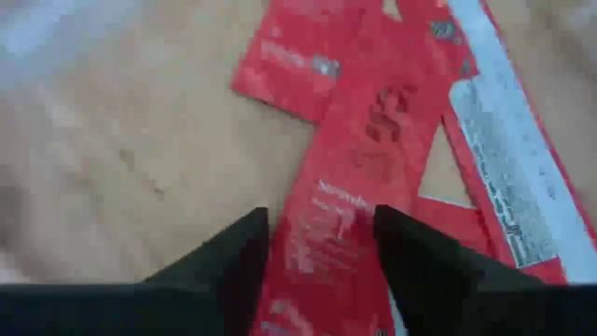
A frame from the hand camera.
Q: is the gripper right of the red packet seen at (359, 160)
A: No
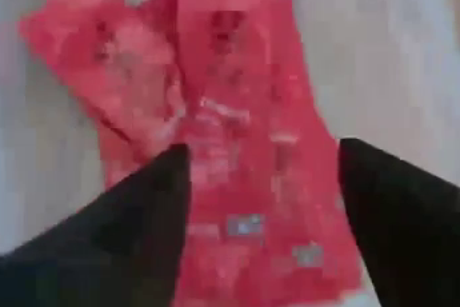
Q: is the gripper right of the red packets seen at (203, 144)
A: Yes
